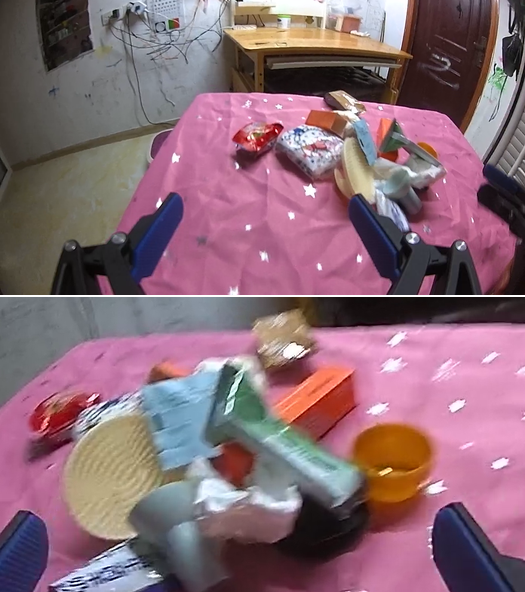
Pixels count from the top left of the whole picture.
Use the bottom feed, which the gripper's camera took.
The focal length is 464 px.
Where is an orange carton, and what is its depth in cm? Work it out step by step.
Position in the image: (321, 397)
Edge pixels: (304, 379), (338, 420)
Span in the image = sqrt((338 - 304)**2 + (420 - 379)**2) = 53 px
Actual span ~ 3.1 cm
Depth = focal length * actual span / span in the image = 464 * 3.1 / 53 = 27.1 cm
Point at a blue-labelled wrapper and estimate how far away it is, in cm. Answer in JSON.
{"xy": [106, 582], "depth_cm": 17.8}
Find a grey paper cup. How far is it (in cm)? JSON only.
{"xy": [185, 533], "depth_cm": 18.7}
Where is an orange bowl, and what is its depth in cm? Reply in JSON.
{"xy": [393, 461], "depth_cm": 22.3}
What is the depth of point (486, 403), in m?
0.243
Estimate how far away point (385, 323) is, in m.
0.968
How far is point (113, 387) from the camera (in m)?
0.387
